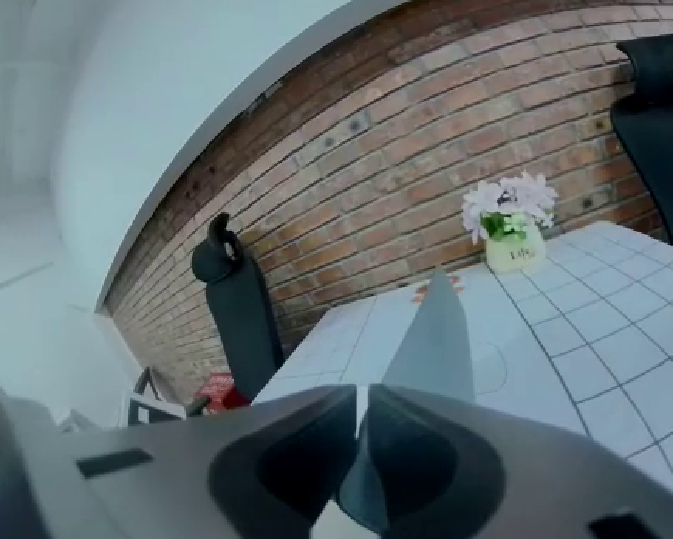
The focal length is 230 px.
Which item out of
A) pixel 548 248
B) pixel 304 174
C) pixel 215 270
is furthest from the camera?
pixel 215 270

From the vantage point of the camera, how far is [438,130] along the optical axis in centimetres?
49.7

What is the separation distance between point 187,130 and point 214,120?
0.10m

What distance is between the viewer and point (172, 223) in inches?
39.25

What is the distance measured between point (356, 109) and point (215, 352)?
52.59 inches

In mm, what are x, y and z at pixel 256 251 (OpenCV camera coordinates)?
(-296, -65, 842)

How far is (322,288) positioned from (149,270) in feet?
3.88

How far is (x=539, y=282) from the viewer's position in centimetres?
32.1

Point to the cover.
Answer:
(444, 330)

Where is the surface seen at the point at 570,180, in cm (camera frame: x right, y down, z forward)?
(58.1, -22.8, 39.9)

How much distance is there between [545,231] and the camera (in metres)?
0.47

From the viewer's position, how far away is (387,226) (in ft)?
2.08

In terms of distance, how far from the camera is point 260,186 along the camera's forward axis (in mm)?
744

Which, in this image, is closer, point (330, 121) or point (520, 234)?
point (520, 234)

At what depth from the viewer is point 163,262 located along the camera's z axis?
3.738 ft

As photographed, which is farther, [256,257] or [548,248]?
[256,257]

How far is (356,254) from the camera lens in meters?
0.70

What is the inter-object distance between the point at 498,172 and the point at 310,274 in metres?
0.63
